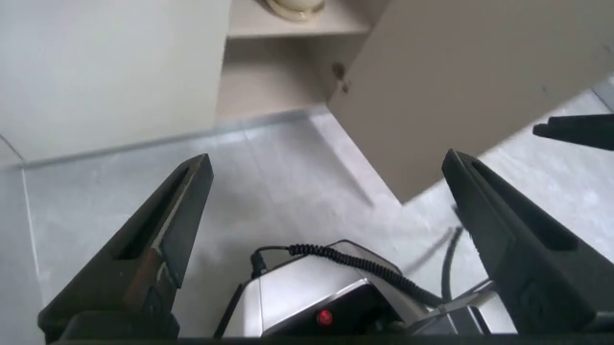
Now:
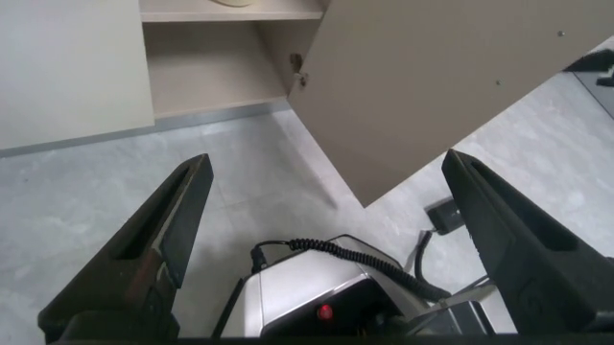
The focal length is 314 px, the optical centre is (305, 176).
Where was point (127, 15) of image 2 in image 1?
[217, 32]
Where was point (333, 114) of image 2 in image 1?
[377, 118]
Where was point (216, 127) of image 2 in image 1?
[259, 132]
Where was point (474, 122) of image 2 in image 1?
[521, 123]
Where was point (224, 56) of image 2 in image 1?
[269, 65]
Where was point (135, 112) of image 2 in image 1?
[200, 117]
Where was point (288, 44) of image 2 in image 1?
[330, 57]
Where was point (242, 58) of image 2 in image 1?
[285, 67]
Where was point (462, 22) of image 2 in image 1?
[514, 36]
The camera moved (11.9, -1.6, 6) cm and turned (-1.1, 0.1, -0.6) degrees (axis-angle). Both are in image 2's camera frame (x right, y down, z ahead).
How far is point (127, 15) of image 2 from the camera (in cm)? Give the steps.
Same point in image 1: (217, 32)
Lens distortion: small
Corrected for the turn = (217, 32) rotated by (1.1, -0.1, 0.6) degrees = (217, 24)
Shift in x = 217 - 127 = 90 px
Pixels from centre = 217 - 305 = -88 px
Depth = (focal length * move right - pixels from centre * move ahead) / shift = (314 * 11.9 - (-88) * 6) / 90 = (3736.6 - (-528)) / 90 = 4264.6 / 90 = 47.4 cm
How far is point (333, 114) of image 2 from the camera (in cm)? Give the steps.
Same point in image 1: (377, 118)
Lens distortion: small
Corrected for the turn = (377, 118) rotated by (1.1, -0.1, 0.6) degrees = (377, 113)
Shift in x = 377 - 333 = 44 px
Pixels from centre = 377 - 305 = 72 px
Depth = (focal length * move right - pixels from centre * move ahead) / shift = (314 * 11.9 - 72 * 6) / 44 = (3736.6 - 432) / 44 = 3304.6 / 44 = 75.1 cm
